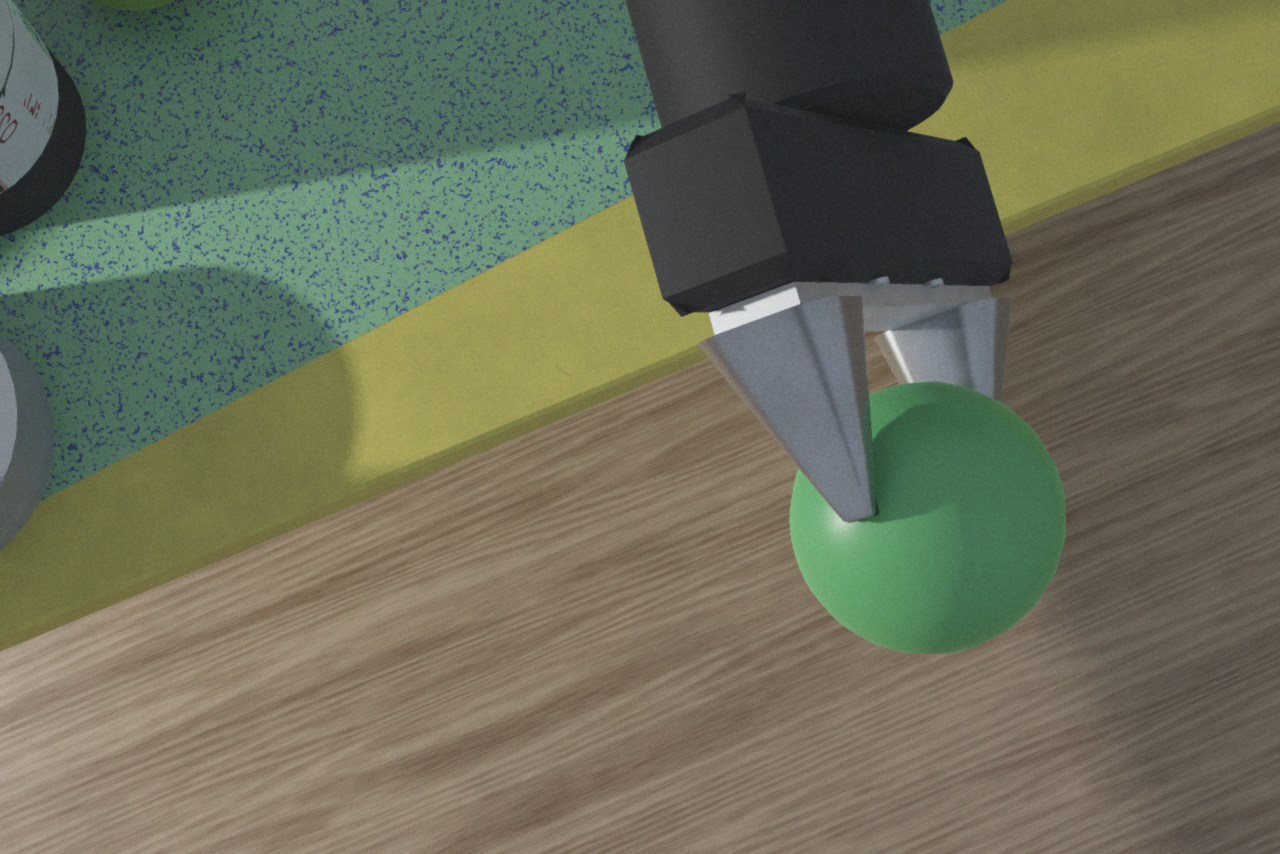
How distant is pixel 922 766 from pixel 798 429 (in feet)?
3.251

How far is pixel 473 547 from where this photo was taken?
138.8cm

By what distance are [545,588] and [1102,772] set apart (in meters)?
0.427

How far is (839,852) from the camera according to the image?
135.6cm

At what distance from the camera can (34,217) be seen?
750 millimetres

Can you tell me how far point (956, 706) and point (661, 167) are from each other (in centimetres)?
102.1

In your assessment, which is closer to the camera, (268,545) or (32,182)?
(32,182)

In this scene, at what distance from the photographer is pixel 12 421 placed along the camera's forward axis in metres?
0.690

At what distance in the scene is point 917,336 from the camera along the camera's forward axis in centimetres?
49.8

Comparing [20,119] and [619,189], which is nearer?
[20,119]

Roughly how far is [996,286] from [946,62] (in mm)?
990

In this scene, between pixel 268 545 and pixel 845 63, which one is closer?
pixel 845 63

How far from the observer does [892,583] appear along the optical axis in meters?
0.434

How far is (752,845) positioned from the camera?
1356 mm

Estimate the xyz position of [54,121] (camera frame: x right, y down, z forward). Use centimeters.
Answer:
(-22.3, -11.6, 71.7)

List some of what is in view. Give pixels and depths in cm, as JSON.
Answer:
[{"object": "ball", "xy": [938, 524], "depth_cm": 42.8}]

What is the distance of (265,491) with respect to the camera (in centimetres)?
73.6

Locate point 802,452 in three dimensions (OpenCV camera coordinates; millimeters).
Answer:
(37, 6, 425)
